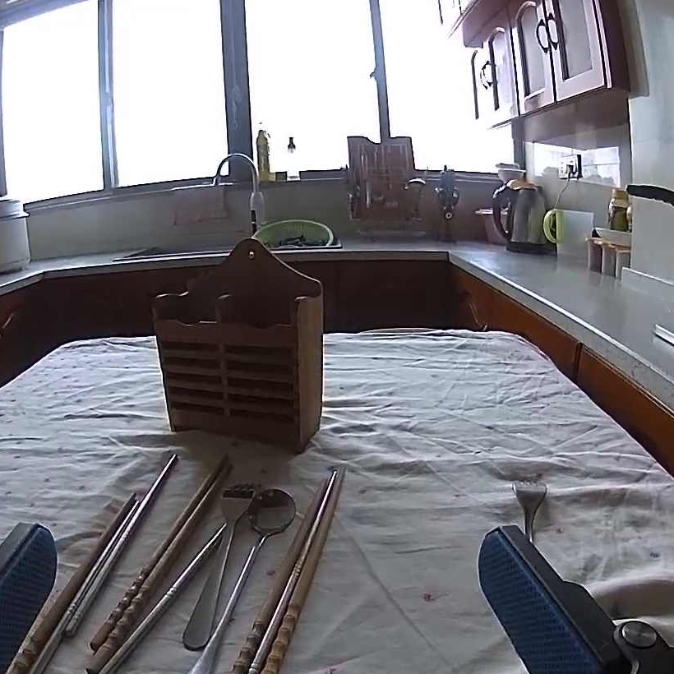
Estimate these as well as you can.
1. Going by the image alone, is the wooden utensil holder seen at (238, 340) on the right or the left of the kettle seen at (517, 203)?
left
2. Assess: is the wooden utensil holder seen at (238, 340) narrow enough for a finger spread of 310 mm? Return a boolean.
true
3. Hey, how would you shift the wooden utensil holder seen at (238, 340) so it ends up where the spoon seen at (270, 514) is? Use the camera's left/right, up/down and forward/back.
right 27 mm, down 131 mm, back 90 mm
4. Answer down or up: on screen, which way is the kettle from the wooden utensil holder seen at (238, 340)?
up
